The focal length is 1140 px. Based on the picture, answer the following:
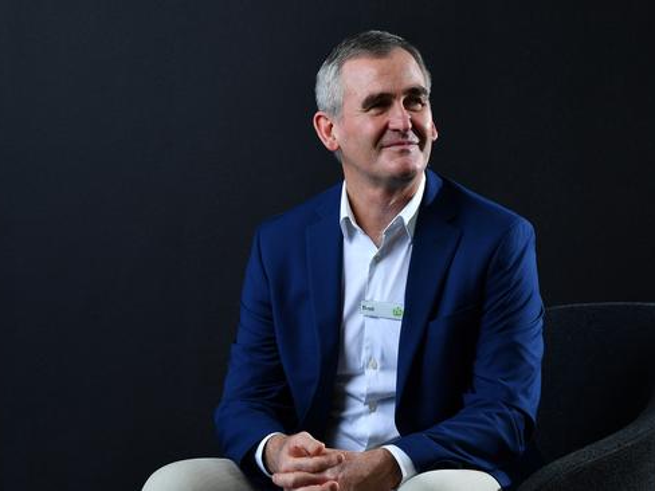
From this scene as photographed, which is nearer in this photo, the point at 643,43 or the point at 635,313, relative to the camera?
the point at 635,313

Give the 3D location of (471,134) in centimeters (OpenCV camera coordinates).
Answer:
(42, -32, 334)

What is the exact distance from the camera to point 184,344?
3435 millimetres

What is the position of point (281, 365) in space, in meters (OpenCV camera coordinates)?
(-0.10, 0.27, 2.59)

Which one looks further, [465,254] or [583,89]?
[583,89]

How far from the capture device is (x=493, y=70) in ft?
10.9

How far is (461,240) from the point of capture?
2.43m

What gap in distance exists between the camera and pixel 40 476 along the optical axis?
349 centimetres

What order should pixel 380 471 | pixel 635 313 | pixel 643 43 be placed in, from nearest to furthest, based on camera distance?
pixel 380 471, pixel 635 313, pixel 643 43

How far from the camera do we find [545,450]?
9.07ft

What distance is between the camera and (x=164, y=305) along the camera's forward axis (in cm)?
342

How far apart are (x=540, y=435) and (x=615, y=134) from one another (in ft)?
3.27

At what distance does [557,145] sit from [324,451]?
1466 mm

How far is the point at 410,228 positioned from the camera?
249cm

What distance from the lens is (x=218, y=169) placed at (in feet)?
11.1

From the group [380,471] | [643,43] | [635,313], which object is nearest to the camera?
[380,471]

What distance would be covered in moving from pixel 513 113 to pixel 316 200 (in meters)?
0.95

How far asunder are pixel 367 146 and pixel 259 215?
996 millimetres

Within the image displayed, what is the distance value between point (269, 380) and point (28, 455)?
4.04ft

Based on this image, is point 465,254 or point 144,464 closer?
point 465,254

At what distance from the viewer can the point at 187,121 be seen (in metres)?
3.37

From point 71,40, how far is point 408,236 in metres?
1.37

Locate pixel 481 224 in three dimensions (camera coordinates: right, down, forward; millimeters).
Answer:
(329, -45, 2442)
